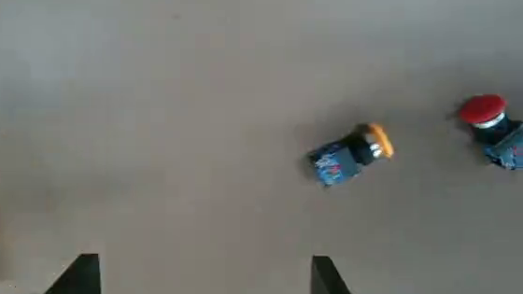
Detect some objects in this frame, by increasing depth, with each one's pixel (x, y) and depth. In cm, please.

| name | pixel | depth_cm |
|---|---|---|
| yellow plastic object | [376, 130] | 35.9 |
| small bottle with orange cap | [334, 162] | 36.5 |

